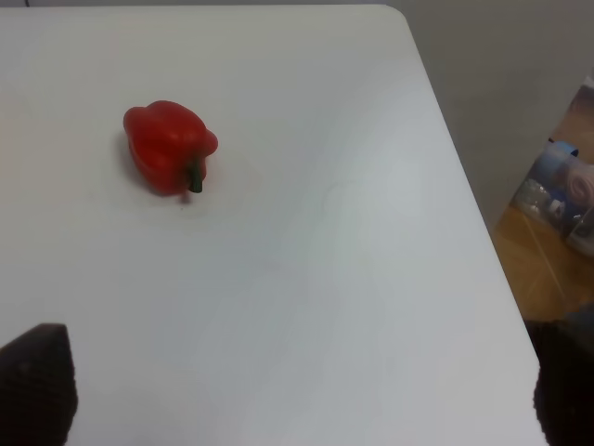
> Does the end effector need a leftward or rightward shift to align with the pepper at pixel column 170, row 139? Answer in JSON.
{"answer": "left"}
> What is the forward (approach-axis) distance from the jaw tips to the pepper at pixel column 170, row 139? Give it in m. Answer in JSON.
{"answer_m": 0.292}
